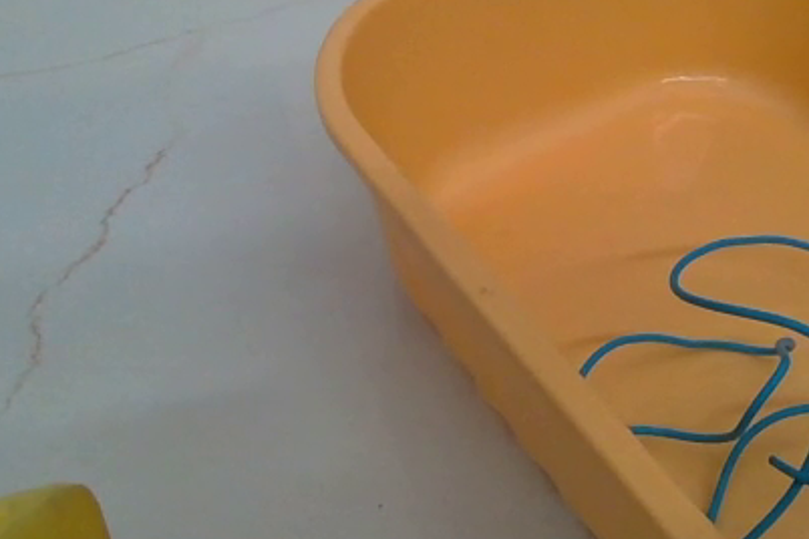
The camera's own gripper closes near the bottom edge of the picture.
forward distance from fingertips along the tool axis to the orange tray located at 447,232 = 5.0 cm
